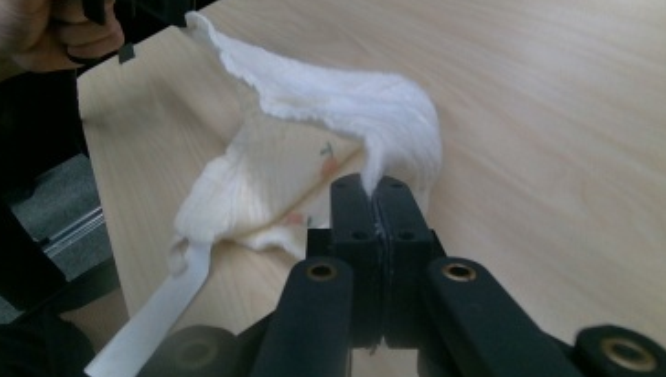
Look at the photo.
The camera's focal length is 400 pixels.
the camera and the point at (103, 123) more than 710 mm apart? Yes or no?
no
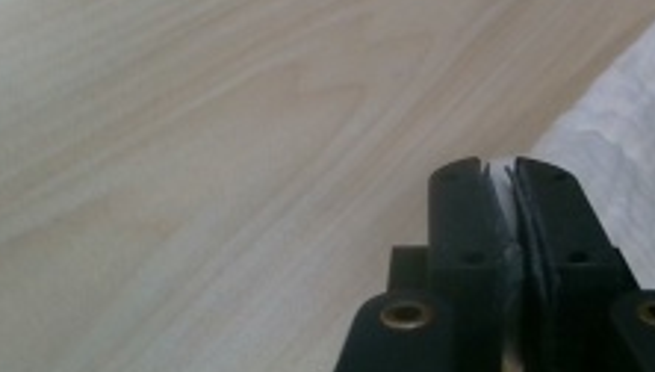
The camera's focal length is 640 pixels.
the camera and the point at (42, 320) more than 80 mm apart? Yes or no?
yes
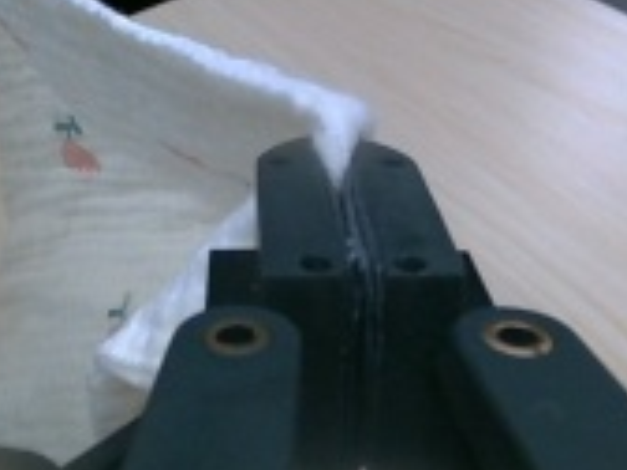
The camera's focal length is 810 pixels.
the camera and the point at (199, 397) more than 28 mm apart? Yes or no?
yes
